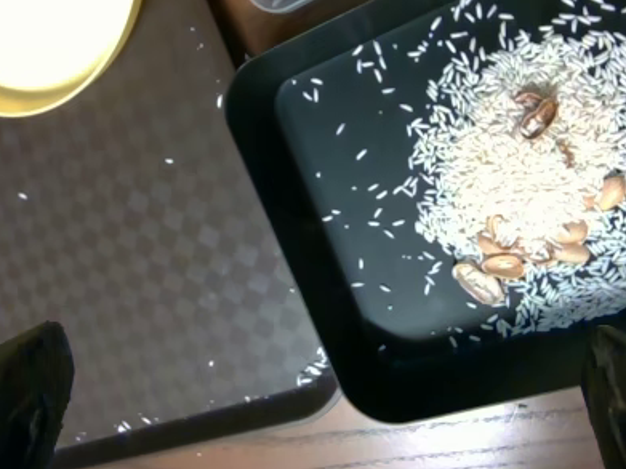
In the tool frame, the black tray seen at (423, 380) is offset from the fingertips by 2.1 inches right, 5.4 inches down and 5.2 inches forward.
